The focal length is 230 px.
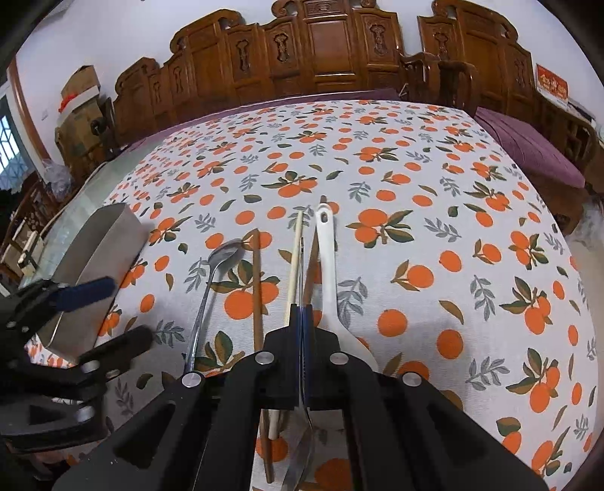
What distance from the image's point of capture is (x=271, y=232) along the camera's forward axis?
21.9 centimetres

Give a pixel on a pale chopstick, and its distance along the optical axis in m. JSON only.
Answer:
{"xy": [295, 272], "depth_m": 0.184}

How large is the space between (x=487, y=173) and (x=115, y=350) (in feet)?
1.353

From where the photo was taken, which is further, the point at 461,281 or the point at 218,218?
the point at 218,218

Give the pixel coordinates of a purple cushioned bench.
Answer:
(535, 150)

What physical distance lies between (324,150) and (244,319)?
25.3 centimetres

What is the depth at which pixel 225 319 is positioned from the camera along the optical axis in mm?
168

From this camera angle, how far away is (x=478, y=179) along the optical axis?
22.1 centimetres

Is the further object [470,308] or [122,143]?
[122,143]

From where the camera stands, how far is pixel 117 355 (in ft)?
0.283

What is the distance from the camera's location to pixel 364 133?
325 millimetres

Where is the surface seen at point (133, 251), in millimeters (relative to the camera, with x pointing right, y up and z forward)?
(-206, 5, 233)

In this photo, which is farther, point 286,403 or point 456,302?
point 456,302

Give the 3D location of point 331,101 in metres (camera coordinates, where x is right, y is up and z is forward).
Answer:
(0.075, 0.369, 0.470)

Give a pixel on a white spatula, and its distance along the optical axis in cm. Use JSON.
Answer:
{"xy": [328, 272], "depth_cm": 17.5}

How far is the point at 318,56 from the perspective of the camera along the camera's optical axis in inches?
32.57

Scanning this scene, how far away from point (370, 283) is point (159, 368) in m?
0.183

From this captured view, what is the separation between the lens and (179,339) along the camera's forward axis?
16.3cm

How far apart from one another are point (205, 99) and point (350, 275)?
144.2 centimetres

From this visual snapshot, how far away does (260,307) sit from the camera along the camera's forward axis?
0.170 metres

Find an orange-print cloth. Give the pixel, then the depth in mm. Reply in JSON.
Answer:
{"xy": [433, 226], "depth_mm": 188}
